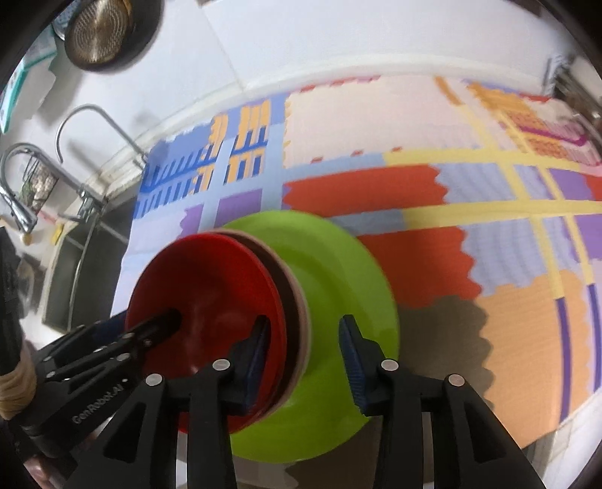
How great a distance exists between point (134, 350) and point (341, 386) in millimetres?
135

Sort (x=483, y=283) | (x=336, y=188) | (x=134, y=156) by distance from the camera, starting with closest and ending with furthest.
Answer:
(x=483, y=283) → (x=336, y=188) → (x=134, y=156)

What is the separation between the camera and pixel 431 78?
27.5cm

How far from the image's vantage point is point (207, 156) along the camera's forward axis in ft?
1.082

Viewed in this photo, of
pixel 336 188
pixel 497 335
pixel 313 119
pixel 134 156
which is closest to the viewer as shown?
pixel 497 335

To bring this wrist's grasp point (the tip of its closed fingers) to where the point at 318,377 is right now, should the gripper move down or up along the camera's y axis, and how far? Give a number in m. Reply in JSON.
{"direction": "down", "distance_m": 0.051}

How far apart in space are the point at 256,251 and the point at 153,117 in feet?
1.576

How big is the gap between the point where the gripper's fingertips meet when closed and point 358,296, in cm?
5.2

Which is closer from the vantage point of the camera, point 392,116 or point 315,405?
point 315,405

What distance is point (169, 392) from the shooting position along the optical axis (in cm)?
6.1

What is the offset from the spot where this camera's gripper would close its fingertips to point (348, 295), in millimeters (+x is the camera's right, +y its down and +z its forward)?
(32, -10, 39)

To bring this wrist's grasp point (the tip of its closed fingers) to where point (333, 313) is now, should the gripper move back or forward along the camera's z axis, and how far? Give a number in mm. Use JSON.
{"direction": "forward", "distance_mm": 46}

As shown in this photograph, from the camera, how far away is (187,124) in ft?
1.225

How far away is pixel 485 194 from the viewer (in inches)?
7.36

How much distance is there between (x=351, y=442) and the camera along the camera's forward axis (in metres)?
0.136

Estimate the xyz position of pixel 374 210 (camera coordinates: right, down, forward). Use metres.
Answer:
(0.067, -0.047, 0.213)

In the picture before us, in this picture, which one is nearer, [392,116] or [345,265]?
[345,265]

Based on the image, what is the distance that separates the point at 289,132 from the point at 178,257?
0.804 feet

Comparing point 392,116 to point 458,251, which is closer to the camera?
point 458,251

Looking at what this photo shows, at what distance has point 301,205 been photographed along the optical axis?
237 mm

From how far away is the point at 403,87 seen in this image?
11.09 inches

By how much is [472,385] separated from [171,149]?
22.78 inches

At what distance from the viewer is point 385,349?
141mm

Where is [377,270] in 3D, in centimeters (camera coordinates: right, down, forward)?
(5.3, 0.8, 16.3)

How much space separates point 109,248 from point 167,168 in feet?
1.145

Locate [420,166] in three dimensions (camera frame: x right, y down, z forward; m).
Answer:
(0.129, -0.103, 0.220)

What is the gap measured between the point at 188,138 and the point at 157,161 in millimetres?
78
